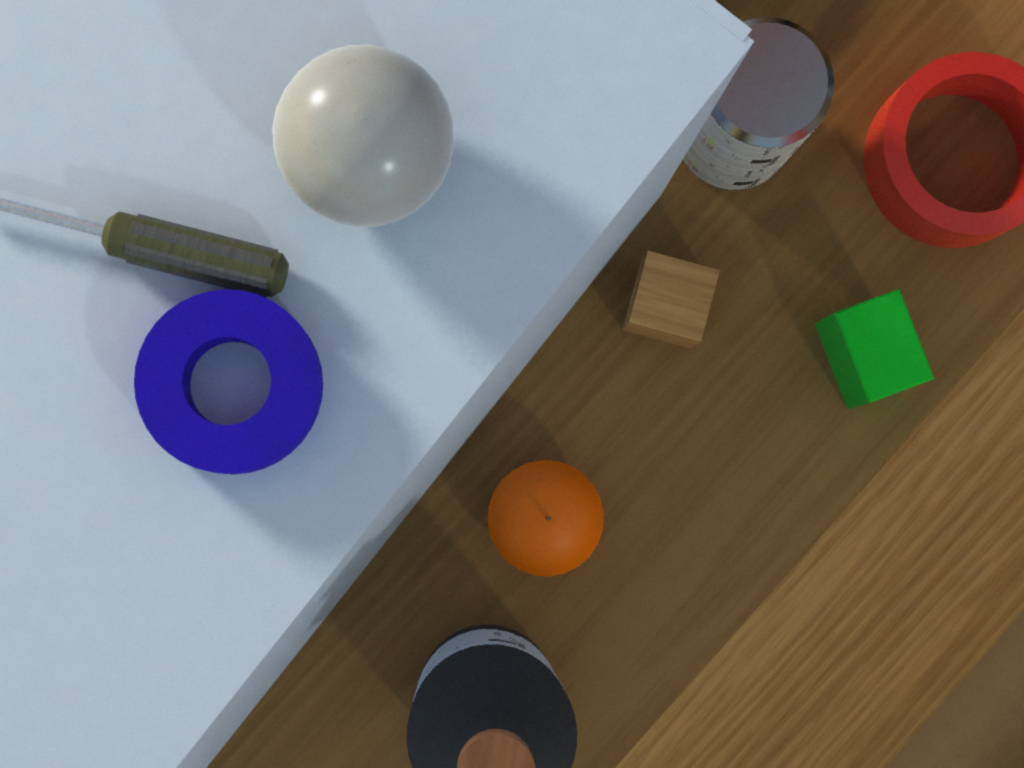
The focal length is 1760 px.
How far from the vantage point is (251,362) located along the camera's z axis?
654 millimetres

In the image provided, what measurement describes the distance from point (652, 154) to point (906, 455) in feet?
4.13

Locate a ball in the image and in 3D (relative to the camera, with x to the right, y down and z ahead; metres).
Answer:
[363,135], at (-0.050, -0.084, 0.597)

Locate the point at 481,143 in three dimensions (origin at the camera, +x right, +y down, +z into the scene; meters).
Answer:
(-0.012, -0.091, 0.662)

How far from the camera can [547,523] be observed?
0.92m

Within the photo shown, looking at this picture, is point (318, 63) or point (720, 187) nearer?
point (318, 63)

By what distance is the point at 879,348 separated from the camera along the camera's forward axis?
0.93 m

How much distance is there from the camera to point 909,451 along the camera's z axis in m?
1.86

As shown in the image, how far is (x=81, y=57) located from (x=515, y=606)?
42.7cm

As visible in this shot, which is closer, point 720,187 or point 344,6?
point 344,6

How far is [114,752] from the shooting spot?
642mm

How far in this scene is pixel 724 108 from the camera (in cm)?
86.9

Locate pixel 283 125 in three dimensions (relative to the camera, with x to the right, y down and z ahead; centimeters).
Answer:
(-7.9, -9.0, 61.0)

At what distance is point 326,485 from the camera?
2.136 feet

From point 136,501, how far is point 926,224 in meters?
0.49

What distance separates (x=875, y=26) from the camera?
999mm

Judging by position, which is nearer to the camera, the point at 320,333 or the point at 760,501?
the point at 320,333

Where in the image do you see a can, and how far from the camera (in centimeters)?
(764, 107), 86.9 centimeters

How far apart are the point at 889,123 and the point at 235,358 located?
443 millimetres
